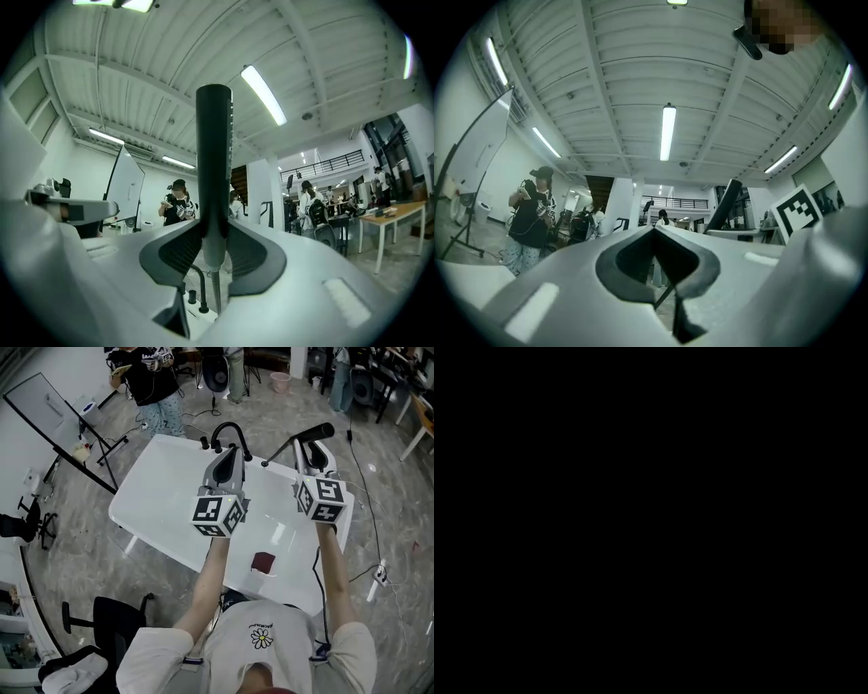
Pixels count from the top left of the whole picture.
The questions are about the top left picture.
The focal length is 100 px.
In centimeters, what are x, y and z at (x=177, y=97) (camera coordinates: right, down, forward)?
(-59.0, -115.3, 136.7)

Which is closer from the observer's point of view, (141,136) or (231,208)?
(231,208)

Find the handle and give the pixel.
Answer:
(214,162)

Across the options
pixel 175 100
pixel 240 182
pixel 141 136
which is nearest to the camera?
pixel 175 100

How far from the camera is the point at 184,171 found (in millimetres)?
4303

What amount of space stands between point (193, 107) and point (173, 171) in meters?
2.998

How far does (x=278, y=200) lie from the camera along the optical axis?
215.2cm

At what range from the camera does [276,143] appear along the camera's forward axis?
254.3 cm

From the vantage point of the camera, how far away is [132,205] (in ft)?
4.491

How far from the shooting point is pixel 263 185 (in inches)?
127.50

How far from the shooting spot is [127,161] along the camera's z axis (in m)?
1.089

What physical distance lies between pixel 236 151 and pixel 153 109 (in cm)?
249.7

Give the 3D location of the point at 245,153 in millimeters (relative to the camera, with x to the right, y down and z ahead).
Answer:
(987, -560, 3214)

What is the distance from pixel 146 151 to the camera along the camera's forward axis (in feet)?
9.945

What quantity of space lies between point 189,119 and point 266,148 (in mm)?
2222

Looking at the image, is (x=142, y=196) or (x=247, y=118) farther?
(x=142, y=196)

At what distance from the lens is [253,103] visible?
1.575 m

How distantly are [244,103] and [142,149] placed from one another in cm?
326.0
